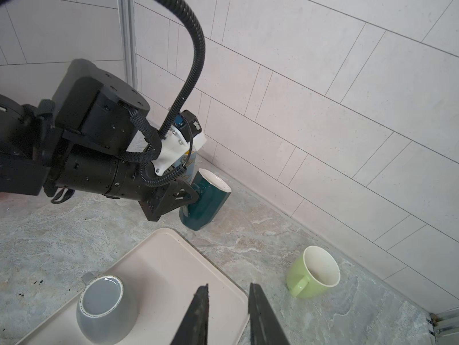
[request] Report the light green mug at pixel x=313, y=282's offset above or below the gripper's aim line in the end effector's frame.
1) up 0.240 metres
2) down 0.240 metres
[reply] 2
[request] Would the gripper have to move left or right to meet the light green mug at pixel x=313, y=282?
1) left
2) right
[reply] 2
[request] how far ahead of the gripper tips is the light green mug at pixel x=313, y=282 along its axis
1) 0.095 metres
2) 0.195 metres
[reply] 2
